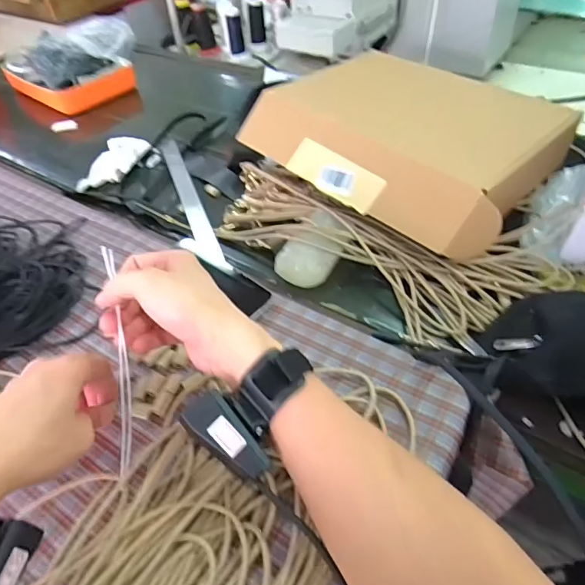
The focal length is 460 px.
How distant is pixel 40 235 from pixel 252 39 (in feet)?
2.96

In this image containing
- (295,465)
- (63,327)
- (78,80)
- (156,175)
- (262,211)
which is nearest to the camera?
(295,465)

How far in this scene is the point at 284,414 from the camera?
32.3cm

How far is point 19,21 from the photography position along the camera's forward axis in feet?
4.72

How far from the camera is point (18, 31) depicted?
1.37 meters

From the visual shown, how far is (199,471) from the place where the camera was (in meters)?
0.37

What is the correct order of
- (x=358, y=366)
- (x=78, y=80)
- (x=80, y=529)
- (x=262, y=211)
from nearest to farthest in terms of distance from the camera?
(x=80, y=529)
(x=358, y=366)
(x=262, y=211)
(x=78, y=80)

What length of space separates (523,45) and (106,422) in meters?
1.22

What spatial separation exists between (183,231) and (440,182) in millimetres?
349

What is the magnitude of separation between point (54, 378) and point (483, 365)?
1.184ft

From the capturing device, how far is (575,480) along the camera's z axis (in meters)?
0.41

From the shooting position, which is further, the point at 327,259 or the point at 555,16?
the point at 555,16

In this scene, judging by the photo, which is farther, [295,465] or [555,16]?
[555,16]

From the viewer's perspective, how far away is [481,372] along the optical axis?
0.42m

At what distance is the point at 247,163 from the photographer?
2.357ft

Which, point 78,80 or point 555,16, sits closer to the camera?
point 78,80

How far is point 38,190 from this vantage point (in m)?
0.70

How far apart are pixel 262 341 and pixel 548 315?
0.903ft

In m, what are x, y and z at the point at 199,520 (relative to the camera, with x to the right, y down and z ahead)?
(-0.070, 0.172, 0.352)

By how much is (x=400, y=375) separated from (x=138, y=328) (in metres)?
0.24

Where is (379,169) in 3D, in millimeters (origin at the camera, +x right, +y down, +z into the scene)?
(107, -152, 565)

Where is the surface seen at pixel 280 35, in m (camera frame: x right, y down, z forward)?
(-0.023, -0.504, 0.897)

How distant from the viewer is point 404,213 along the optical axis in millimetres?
539
